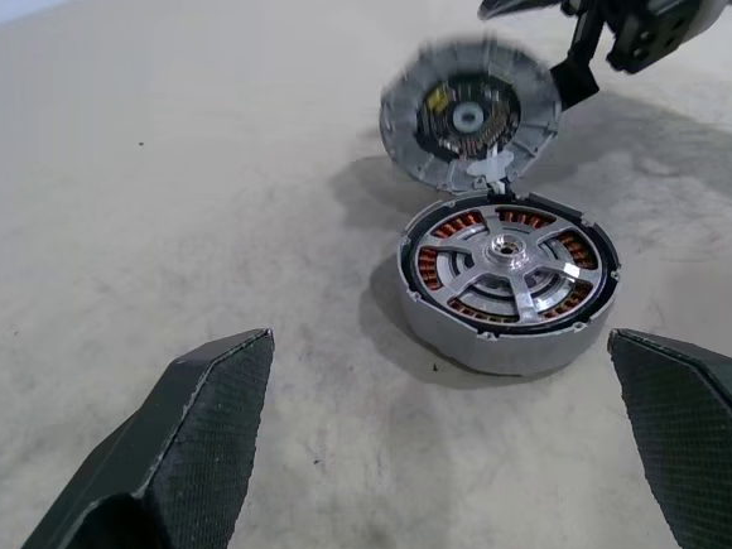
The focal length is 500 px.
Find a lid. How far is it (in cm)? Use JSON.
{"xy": [470, 114], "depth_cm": 24.3}
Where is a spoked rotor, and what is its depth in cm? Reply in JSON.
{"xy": [510, 260], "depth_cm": 20.2}
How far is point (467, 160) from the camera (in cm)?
24.3
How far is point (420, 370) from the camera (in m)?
0.201
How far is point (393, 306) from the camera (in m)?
0.227
